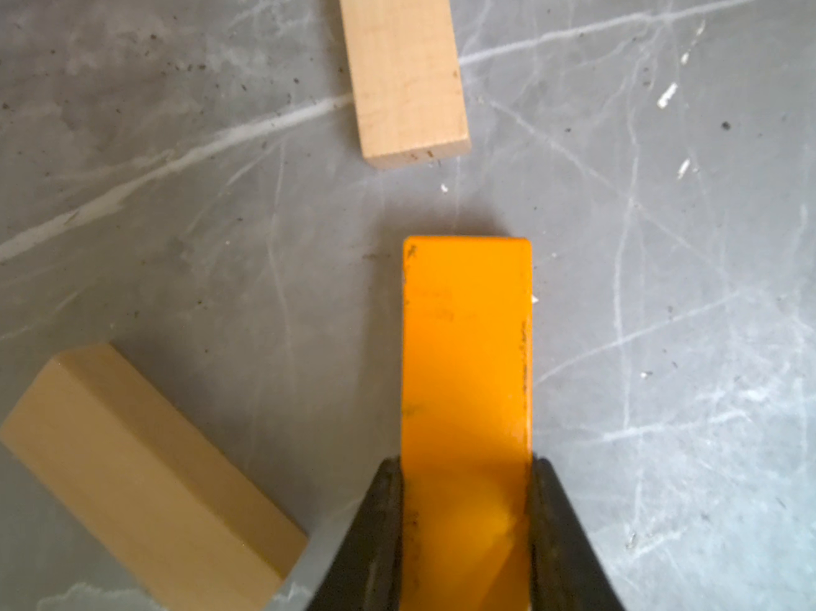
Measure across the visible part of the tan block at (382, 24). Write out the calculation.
Actual size ≈ 2.4 cm
Edge pixels: (344, 30), (451, 14)
Apparent size = √((451 - 344)² + (30 - 14)²) = 108 px
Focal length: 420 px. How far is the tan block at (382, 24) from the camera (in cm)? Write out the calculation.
Depth = focal length × actual size / apparent size = 420 × 2.4 / 108 = 9.3 cm
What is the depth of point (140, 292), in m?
0.112
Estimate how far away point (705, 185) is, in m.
0.099
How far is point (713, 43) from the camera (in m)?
0.098
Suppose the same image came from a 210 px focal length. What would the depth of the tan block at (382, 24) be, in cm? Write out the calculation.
Depth = focal length × actual size / apparent size = 210 × 2.4 / 108 = 4.7 cm
